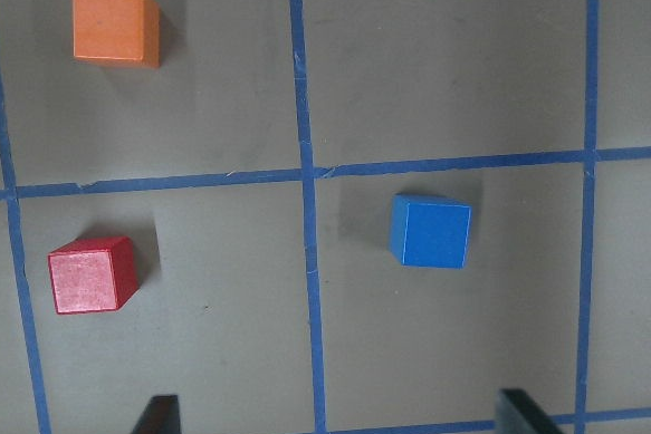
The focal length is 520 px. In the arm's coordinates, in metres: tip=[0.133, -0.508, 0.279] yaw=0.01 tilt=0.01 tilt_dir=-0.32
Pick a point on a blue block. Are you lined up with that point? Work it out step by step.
Blue block: at (429, 224)
Spot straight below the gripper: (307, 252)
Error right in the image ≈ 0.090 m
Error up in the image ≈ 0.028 m
Image right, in the arm's axes = (cos(yaw), sin(yaw)) = (cos(0.01), sin(0.01)) = (1.000, 0.010)
Image up, in the arm's axes = (-sin(yaw), cos(yaw)) = (-0.010, 1.000)
Move = error right · image right + error up · image up = 0.090 · (1.000, 0.010) + 0.028 · (-0.010, 1.000) = (0.090, 0.029) m
New position = tip + move = (0.133, -0.508) + (0.090, 0.029) = (0.223, -0.479) m
Distance to move = √(0.090² + 0.029²) = 0.095 m
Lined up (within 0.02 m)? 0.095 ≥ 0.02, so no
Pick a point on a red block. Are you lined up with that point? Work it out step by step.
Red block: at (94, 278)
Spot straight below the gripper: (307, 252)
Error right in the image ≈ -0.161 m
Error up in the image ≈ -0.007 m
Image right, in the arm's axes = (cos(yaw), sin(yaw)) = (cos(0.01), sin(0.01)) = (1.000, 0.010)
Image up, in the arm's axes = (-sin(yaw), cos(yaw)) = (-0.010, 1.000)
Move = error right · image right + error up · image up = -0.161 · (1.000, 0.010) + (-0.007) · (-0.010, 1.000) = (-0.161, -0.009) m
New position = tip + move = (0.133, -0.508) + (-0.161, -0.009) = (-0.028, -0.517) m
Distance to move = √((-0.161)² + (-0.009)²) = 0.161 m
Lined up (within 0.02 m)? 0.161 ≥ 0.02, so no
